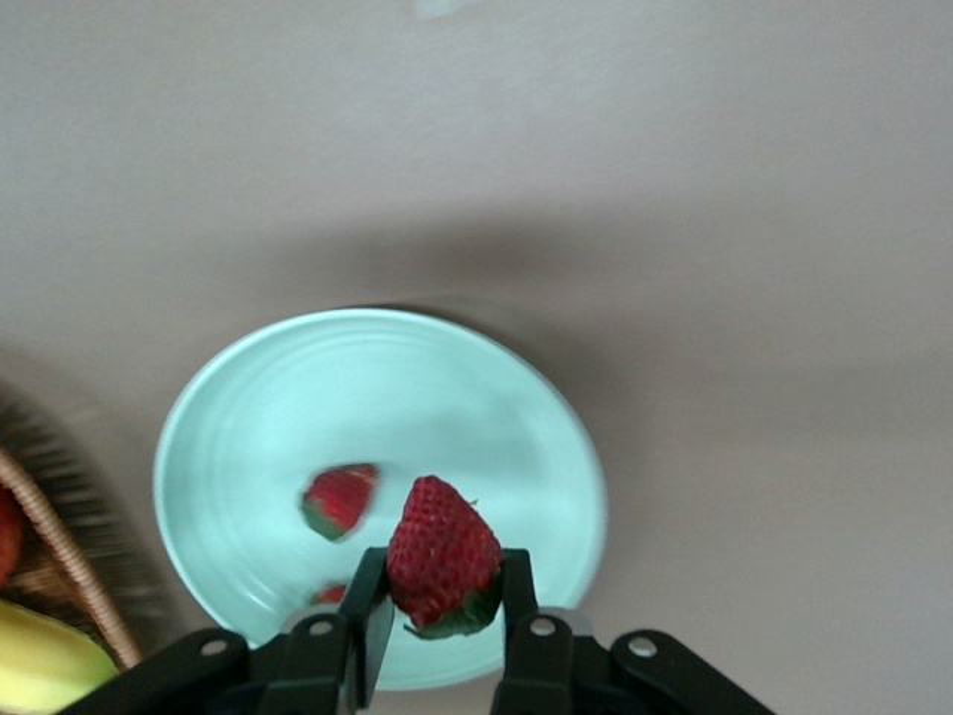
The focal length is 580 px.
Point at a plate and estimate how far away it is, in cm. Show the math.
Pixel: (298, 404)
Endpoints: (155, 495), (590, 441)
Apparent size = sqrt((590 - 155)^2 + (495 - 441)^2) = 438 px
Real size ≈ 19.0 cm
Depth = focal length * real size / apparent size = 580 * 19.0 / 438 = 25.2 cm
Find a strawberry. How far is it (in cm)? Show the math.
Pixel: (444, 548)
Endpoints: (440, 638), (448, 484)
Apparent size = sqrt((448 - 440)^2 + (638 - 484)^2) = 154 px
Real size ≈ 3.9 cm
Depth = focal length * real size / apparent size = 580 * 3.9 / 154 = 14.7 cm
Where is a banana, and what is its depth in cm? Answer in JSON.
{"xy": [46, 671], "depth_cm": 26.2}
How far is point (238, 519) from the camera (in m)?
0.278
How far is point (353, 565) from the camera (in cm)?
28.8
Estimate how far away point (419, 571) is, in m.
0.141
